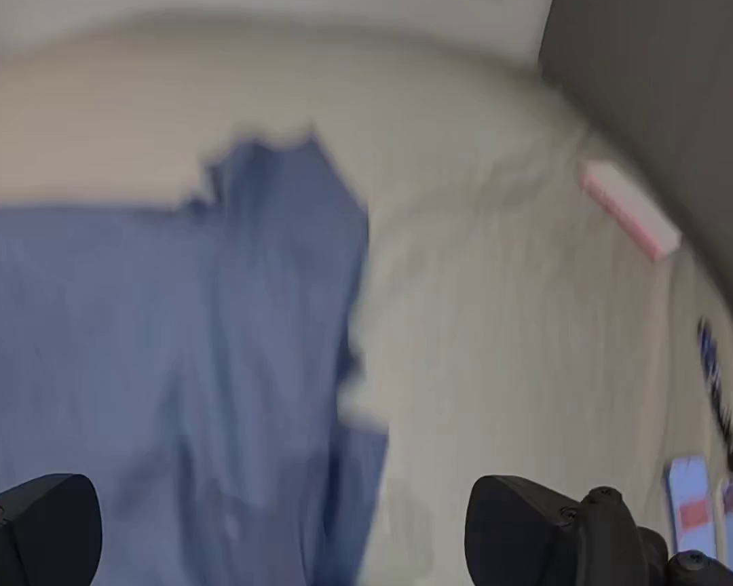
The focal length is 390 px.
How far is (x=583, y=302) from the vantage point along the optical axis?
16.52 inches

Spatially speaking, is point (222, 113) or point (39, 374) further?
point (222, 113)

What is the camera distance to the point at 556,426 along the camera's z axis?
31.0 cm

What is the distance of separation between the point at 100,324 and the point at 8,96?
86.3 centimetres

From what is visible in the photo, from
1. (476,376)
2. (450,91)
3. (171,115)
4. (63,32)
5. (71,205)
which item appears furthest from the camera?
(63,32)

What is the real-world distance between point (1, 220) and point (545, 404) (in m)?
0.659

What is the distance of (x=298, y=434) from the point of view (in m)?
0.265

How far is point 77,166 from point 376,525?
1.862 feet

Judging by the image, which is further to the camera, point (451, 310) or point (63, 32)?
point (63, 32)

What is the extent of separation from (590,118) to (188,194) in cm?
101.6

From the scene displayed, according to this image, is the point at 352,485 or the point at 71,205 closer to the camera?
the point at 352,485

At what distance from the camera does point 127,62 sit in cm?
69.2

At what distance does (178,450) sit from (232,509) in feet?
0.195

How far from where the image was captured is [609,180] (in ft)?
2.143

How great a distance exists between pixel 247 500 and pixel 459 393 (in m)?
0.189

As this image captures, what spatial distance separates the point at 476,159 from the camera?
0.574 metres

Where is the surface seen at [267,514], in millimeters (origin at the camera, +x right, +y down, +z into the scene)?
(-61, 150, 224)

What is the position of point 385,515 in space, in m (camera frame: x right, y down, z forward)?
(0.019, 0.154, 0.241)

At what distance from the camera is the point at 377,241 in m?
0.409

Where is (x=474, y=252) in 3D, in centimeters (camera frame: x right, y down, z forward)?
(12.4, -4.6, 43.1)

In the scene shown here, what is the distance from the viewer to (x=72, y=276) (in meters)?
0.306

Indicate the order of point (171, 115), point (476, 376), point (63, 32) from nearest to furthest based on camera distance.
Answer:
point (476, 376), point (171, 115), point (63, 32)

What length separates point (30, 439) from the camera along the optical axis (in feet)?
0.665
